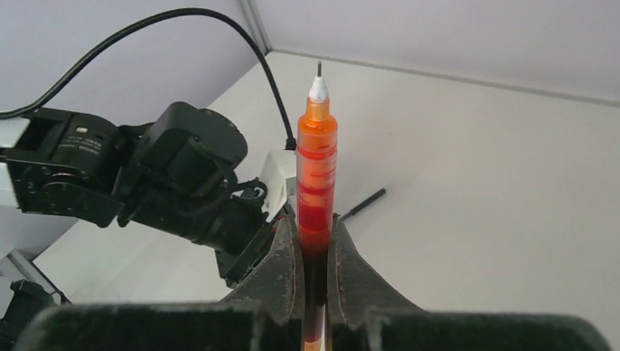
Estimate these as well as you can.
### depth check: the point at <554, 127> beyond the point at <474, 64>? Answer yes or no.
No.

### depth check: the point at <131, 109> beyond the point at <360, 308>? Answer yes or no.
Yes.

### depth check: the point at <354, 160> beyond the point at <145, 70>? Answer yes or no.
No.

### What is the depth value of the point at <530, 255>, in cm? Digits only.
47.6

### Any idea how far the point at <474, 64> is from the point at <354, 160>, in cm? Digits only.
30.6

